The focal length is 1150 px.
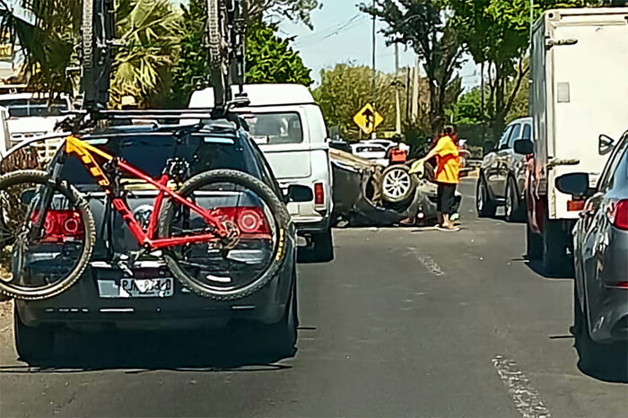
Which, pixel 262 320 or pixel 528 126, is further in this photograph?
pixel 528 126

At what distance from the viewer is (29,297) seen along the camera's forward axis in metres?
7.45

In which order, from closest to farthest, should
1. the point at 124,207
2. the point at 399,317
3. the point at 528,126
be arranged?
the point at 124,207 < the point at 399,317 < the point at 528,126

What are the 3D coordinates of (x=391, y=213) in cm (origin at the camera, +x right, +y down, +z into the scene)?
(126, 7, 1872)

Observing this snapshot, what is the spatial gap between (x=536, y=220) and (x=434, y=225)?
5.42 metres

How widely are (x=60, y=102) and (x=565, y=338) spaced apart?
28.0 feet

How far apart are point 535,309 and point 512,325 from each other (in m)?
0.83

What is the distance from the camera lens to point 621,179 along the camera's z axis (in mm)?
7695

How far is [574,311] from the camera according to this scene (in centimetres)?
941

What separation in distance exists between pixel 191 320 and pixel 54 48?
6494mm

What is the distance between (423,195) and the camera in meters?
18.9

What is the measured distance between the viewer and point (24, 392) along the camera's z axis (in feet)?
24.0

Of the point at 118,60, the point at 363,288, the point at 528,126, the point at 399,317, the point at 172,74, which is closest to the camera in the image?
the point at 399,317

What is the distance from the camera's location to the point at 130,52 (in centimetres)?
2364

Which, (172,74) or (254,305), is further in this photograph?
(172,74)

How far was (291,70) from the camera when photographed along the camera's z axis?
37719mm

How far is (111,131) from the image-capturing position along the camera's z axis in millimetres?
8422

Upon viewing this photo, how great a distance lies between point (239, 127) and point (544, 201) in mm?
5485

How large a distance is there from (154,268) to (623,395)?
3070mm

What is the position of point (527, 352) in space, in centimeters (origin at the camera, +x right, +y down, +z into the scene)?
(156, 105, 843)

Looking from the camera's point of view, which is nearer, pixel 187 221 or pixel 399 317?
pixel 187 221

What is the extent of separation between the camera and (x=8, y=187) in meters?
7.84

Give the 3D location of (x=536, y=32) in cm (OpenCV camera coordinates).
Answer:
(258, -205, 1335)
